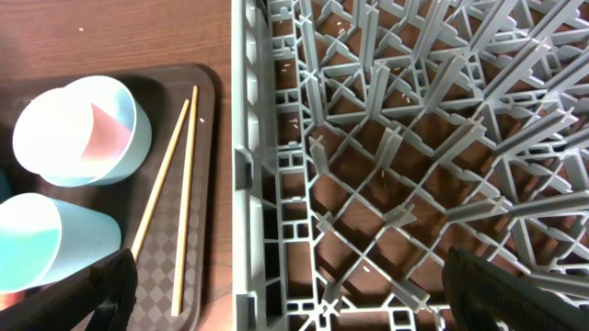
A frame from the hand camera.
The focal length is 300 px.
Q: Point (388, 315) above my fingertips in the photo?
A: no
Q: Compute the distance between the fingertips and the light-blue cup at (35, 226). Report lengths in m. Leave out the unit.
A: 0.296
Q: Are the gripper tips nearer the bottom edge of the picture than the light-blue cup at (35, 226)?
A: yes
